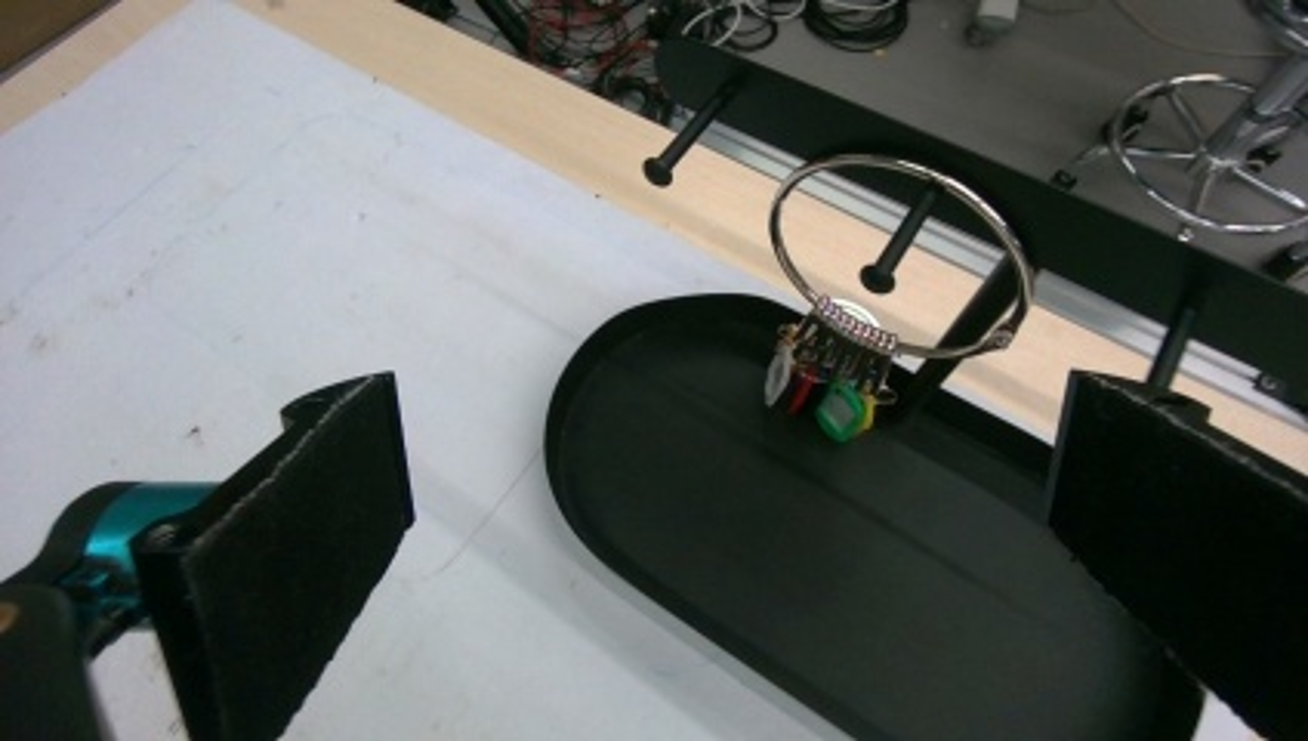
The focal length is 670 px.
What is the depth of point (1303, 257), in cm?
107.3
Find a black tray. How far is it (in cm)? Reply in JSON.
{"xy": [859, 560], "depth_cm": 31.3}
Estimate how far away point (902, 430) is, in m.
0.337
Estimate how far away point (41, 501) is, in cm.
35.1
